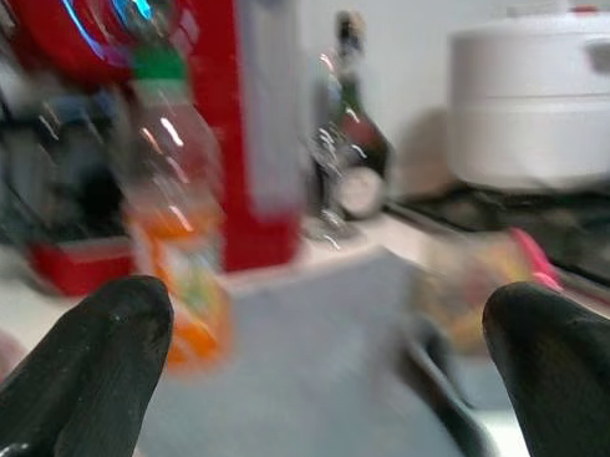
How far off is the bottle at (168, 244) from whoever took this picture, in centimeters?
Somewhere near 28.3 centimeters.
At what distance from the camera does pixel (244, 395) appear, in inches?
Pixel (244, 395) sits about 10.9 inches away.
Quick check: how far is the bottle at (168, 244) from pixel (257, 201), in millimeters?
180 millimeters or so.
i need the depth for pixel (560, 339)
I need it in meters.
Roughly 0.075 meters.
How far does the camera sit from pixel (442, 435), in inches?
Depth: 9.4 inches.
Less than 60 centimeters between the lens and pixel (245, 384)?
Yes
